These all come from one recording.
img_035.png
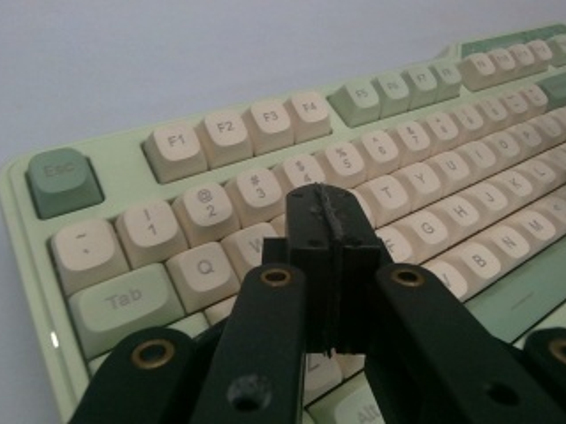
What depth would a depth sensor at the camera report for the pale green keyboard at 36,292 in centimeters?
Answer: 10.5 cm
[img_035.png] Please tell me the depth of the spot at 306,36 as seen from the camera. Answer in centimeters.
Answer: 26.1 cm
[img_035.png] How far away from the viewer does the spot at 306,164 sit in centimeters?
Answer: 14.2 cm
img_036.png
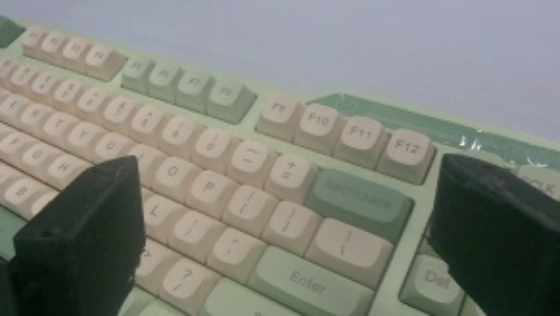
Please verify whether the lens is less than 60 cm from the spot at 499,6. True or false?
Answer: true
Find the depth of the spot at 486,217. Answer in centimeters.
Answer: 8.5 cm
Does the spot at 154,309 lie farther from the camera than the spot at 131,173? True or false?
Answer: true
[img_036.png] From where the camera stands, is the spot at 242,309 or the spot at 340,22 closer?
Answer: the spot at 242,309
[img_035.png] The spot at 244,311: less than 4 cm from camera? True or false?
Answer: false
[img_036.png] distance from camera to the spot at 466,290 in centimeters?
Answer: 9.1 cm
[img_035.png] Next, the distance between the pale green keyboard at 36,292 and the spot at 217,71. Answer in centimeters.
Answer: 15.7 cm
